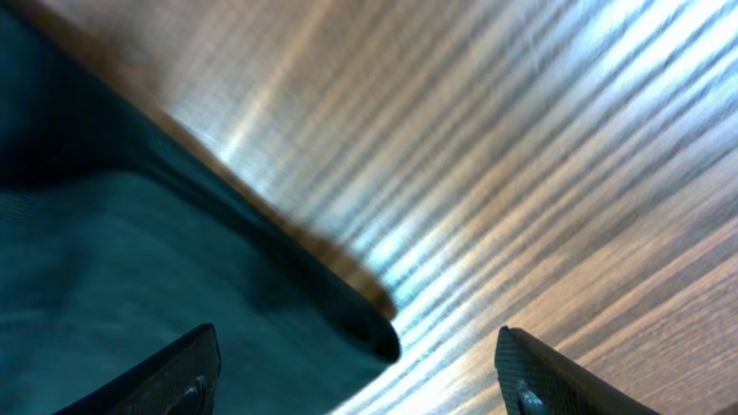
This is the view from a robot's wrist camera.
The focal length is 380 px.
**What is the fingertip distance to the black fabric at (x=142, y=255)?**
approximately 6.9 centimeters

